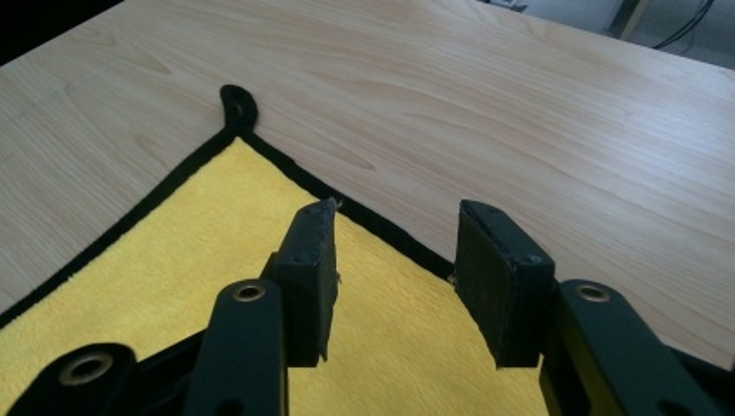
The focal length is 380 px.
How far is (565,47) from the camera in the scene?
260 millimetres

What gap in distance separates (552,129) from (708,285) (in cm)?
10.5

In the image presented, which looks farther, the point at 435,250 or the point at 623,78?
the point at 623,78

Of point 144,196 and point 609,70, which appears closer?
point 144,196

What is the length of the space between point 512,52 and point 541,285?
0.234m

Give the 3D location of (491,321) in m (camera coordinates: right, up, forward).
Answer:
(0.027, -0.025, 0.083)

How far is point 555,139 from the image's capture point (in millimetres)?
214

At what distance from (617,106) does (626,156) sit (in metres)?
0.041

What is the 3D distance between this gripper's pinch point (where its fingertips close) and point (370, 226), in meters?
0.078

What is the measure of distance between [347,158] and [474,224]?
0.444 ft

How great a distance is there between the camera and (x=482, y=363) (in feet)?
0.496

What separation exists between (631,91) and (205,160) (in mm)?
264

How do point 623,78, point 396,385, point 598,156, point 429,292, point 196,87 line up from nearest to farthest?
point 396,385 < point 429,292 < point 598,156 < point 623,78 < point 196,87

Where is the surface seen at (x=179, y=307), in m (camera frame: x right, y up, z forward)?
(-0.087, -0.047, 0.174)

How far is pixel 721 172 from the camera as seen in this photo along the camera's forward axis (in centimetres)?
19.4

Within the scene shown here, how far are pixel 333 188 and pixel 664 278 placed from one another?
0.161m

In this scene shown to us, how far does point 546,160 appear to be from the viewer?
206 millimetres

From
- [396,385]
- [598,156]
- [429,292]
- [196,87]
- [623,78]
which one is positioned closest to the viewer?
[396,385]

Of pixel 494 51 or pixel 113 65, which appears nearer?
pixel 494 51

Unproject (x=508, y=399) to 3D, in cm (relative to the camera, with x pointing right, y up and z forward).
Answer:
(5.4, -7.3, 14.3)

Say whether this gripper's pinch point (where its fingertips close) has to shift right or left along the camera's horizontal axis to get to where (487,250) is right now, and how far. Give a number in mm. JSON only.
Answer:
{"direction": "right", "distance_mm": 18}

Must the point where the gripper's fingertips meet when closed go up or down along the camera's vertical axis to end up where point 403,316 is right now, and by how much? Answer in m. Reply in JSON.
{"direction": "down", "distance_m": 0.041}

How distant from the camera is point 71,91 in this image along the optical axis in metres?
0.273

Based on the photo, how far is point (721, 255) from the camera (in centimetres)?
17.0

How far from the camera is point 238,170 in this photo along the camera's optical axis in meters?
0.218

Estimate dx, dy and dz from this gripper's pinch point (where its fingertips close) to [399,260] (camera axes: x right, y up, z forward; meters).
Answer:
(0.007, -0.019, 0.066)

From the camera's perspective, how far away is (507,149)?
8.36 inches
